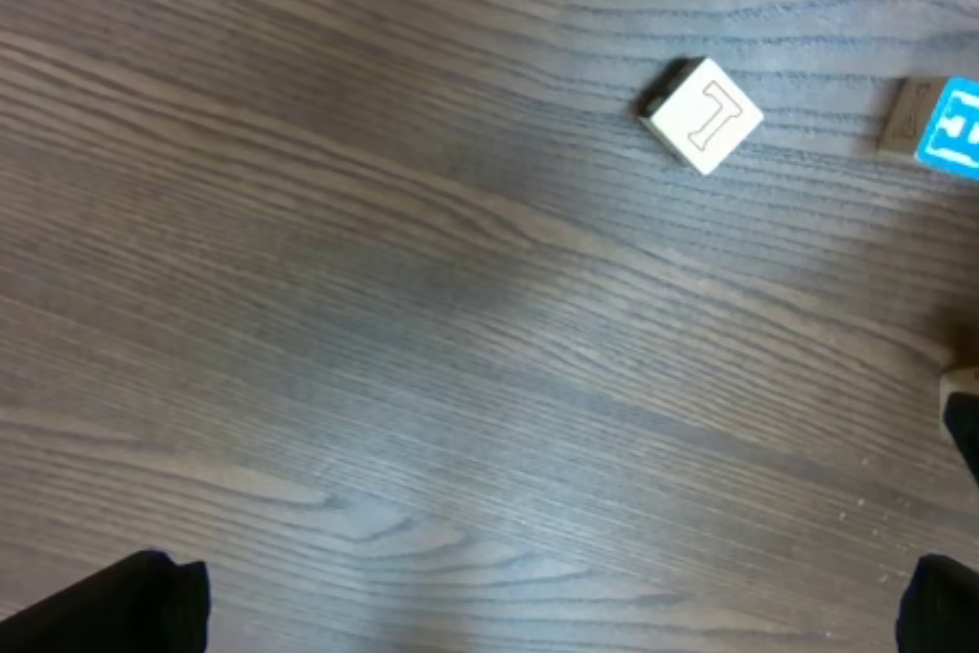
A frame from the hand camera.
Need the left-right offset of the bright blue printed cube located at (x=953, y=116) wrt the fingertips.
Right: 15.4 centimeters
what's the forward distance to the white cube located at (x=703, y=116) from the fingertips along the tool axis
19.3 centimeters
In the direction the gripper is pointing, how far off is the bright blue printed cube located at (x=953, y=116)?
19.2 centimeters
how to center the jaws on the white cube located at (x=703, y=116)? left or right, up or down, how much
Right: 6.4 centimeters, then up: 3.4 centimeters
Vertically, in the gripper's view, how far is the bright blue printed cube located at (x=953, y=116) from the jaws' center line?
Up: 3.5 centimeters
